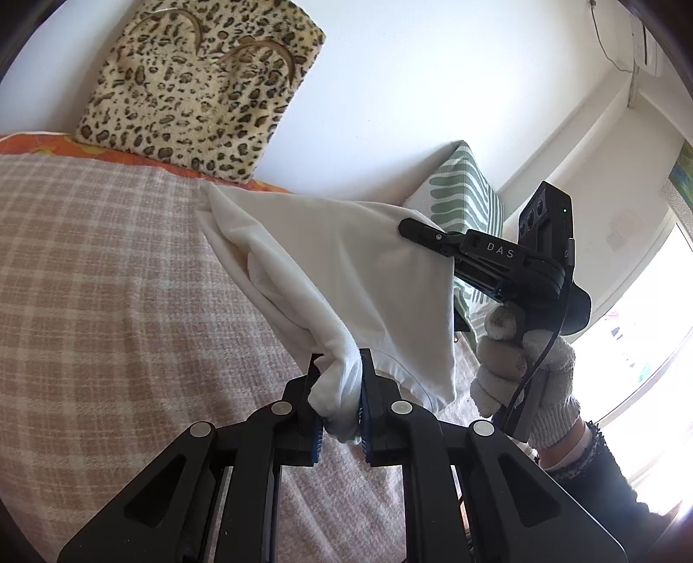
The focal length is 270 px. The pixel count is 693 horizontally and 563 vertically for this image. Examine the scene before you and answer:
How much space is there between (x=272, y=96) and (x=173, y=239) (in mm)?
302

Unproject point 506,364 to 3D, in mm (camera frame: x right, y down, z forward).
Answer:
(127, 59, 172)

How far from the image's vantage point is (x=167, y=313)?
20.0 centimetres

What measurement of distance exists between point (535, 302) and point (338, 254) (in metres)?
0.149

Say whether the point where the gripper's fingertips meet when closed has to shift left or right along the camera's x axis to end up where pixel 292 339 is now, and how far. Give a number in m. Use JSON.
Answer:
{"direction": "left", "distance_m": 0.022}

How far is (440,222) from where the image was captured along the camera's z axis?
0.771 meters

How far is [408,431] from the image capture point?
2.59 inches

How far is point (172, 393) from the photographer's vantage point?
16.1cm

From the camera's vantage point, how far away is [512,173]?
965 millimetres

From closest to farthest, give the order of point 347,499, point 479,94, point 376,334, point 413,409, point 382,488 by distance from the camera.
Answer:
point 413,409, point 376,334, point 347,499, point 382,488, point 479,94

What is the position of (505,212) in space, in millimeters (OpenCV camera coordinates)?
(773, -358, 1053)

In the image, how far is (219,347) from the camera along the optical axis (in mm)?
217

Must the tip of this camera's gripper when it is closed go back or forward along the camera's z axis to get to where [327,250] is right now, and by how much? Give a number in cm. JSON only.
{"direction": "forward", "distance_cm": 4.7}

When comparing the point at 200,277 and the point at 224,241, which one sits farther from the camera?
the point at 200,277

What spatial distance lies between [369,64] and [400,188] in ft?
1.426

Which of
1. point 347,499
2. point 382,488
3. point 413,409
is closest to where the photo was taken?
point 413,409

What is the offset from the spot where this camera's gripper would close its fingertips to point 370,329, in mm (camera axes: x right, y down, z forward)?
(17, -10, 28)

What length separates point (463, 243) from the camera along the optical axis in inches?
6.66

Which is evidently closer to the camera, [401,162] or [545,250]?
[545,250]

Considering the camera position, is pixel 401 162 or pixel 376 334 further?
pixel 401 162

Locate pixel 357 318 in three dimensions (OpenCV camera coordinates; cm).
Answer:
(0.9, 1.8, 15.8)

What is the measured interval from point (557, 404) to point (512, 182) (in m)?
1.224

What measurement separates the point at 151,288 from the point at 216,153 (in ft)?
0.950

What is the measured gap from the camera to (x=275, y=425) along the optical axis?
0.222 ft

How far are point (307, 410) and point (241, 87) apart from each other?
473 millimetres

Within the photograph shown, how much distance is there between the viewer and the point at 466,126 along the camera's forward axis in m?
0.676

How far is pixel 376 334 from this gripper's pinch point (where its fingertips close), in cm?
3.6
